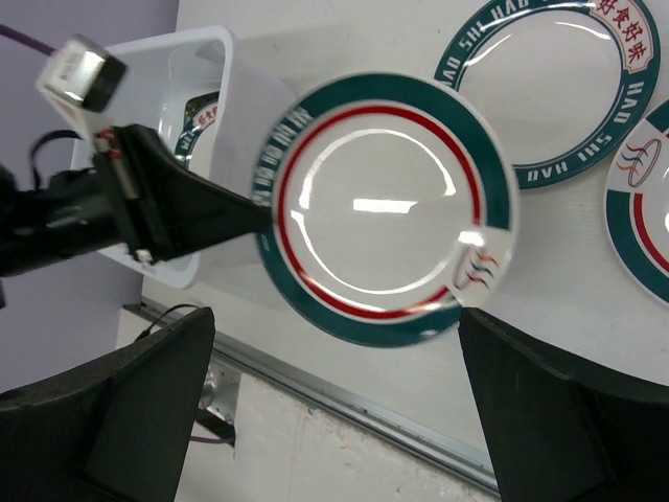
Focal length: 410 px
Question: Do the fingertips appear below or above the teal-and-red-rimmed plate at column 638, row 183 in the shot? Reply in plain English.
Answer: In the shot, the fingertips are below the teal-and-red-rimmed plate at column 638, row 183.

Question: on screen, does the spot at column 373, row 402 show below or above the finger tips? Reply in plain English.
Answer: In the picture, the spot at column 373, row 402 is below the finger tips.

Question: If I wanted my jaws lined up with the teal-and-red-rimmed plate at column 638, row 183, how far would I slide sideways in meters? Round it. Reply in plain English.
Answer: It's 0.25 meters to the right.

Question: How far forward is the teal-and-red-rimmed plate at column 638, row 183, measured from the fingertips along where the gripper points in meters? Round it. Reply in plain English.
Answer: I'd say 0.19 meters.

